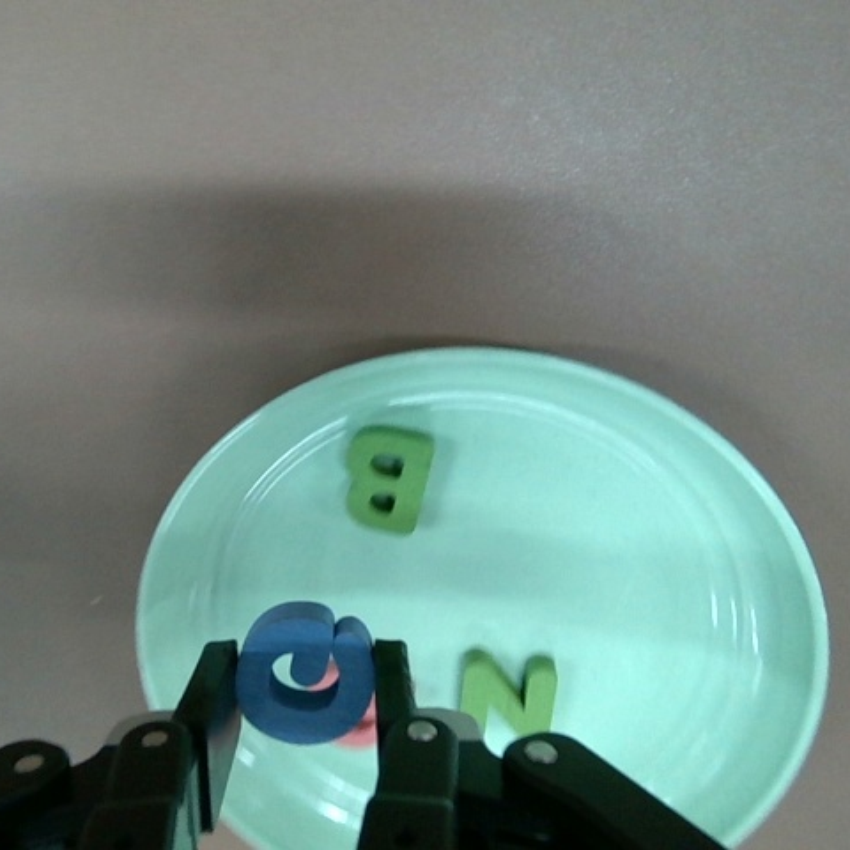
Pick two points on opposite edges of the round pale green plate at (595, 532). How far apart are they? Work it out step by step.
Actual span ≈ 18.1 cm
Edge pixels: (179, 490), (827, 645)
Span in the image = √((827 - 179)² + (645 - 490)²) = 666 px
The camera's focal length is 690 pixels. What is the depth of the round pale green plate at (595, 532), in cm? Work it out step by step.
Distance = focal length × actual span / span in the image = 690 × 18.1 / 666 = 18.8 cm
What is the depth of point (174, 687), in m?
0.223
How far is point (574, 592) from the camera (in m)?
0.213
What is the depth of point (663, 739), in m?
0.221
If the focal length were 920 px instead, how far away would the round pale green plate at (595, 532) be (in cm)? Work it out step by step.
Distance = focal length × actual span / span in the image = 920 × 18.1 / 666 = 25.0 cm
